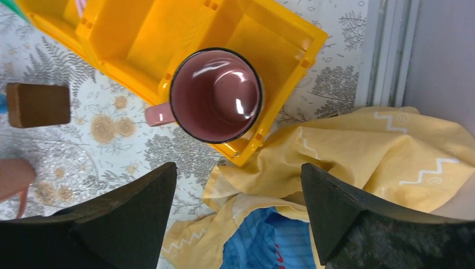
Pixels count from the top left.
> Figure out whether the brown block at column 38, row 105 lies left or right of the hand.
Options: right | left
left
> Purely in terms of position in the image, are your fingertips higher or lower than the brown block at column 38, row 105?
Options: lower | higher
lower
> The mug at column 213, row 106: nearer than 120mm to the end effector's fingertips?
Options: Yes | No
No
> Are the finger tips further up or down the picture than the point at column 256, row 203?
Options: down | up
up
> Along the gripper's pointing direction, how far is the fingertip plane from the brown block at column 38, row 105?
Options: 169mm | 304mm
169mm
